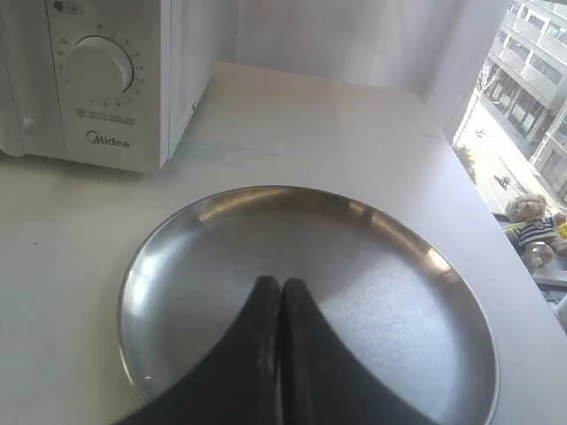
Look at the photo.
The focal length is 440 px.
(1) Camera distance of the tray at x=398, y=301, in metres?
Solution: Approx. 0.344 metres
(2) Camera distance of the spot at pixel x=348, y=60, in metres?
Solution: Approx. 0.798 metres
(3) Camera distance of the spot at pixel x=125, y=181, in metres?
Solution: Approx. 0.423 metres
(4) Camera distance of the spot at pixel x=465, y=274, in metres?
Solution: Approx. 0.393 metres
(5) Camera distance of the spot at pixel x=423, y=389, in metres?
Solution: Approx. 0.285 metres
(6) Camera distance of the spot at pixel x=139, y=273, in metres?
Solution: Approx. 0.312 metres
